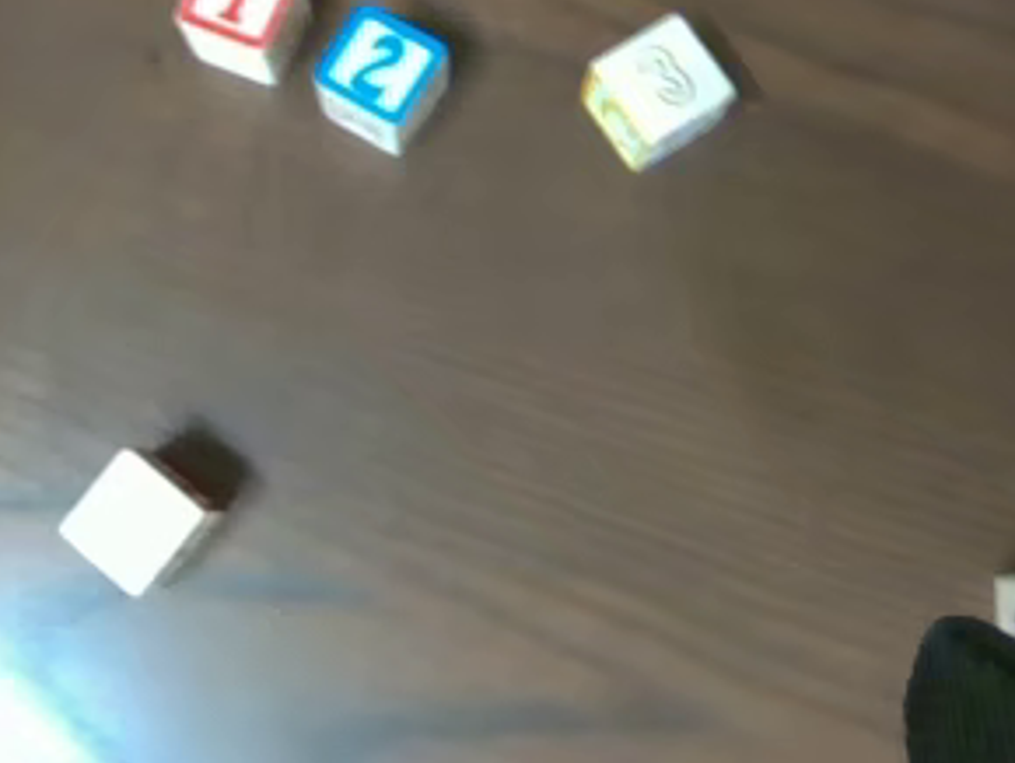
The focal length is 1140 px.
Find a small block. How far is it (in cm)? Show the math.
Position in the image: (134, 523)
Edges: (98, 569), (172, 480)
Span in the image = sqrt((172 - 98)^2 + (569 - 480)^2) = 116 px
Actual span ≈ 3.2 cm
Depth = focal length * actual span / span in the image = 1140 * 3.2 / 116 = 31.4 cm
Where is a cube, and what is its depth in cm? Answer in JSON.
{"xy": [246, 5], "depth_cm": 34.5}
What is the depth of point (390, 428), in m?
0.347
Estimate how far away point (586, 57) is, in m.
0.364
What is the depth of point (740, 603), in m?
0.327
